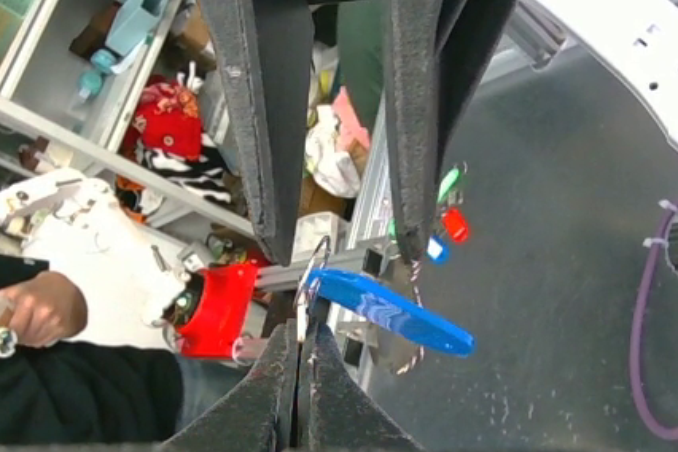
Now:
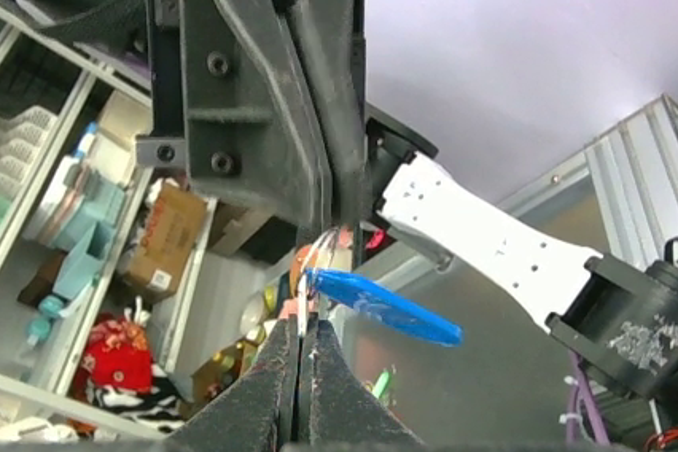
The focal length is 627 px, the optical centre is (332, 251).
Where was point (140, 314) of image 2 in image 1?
[193, 80]
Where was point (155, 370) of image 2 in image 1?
[204, 139]
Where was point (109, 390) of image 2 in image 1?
[158, 153]
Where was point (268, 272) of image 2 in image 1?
[325, 55]
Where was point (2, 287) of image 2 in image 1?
[54, 33]
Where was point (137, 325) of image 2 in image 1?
[189, 91]
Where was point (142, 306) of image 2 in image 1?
[195, 72]
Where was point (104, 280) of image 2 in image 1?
[158, 39]
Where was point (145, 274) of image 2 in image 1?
[200, 38]
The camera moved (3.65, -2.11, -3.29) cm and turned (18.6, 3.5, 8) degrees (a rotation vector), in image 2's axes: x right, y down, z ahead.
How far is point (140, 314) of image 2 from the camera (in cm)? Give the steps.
In image 1: (193, 80)
Lens distortion: small
Corrected for the turn = (193, 80) rotated by (-18.6, -3.5, -8) degrees = (149, 309)
Shift in x = 149 - 140 = 9 px, too small to triangulate
Depth ≈ 209.4 cm
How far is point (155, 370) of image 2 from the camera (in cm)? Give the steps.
In image 1: (204, 139)
Lens distortion: small
Corrected for the turn = (204, 139) rotated by (-18.6, -3.5, -8) degrees = (163, 366)
Shift in x = 163 - 155 = 8 px, too small to triangulate
Depth ≈ 197.8 cm
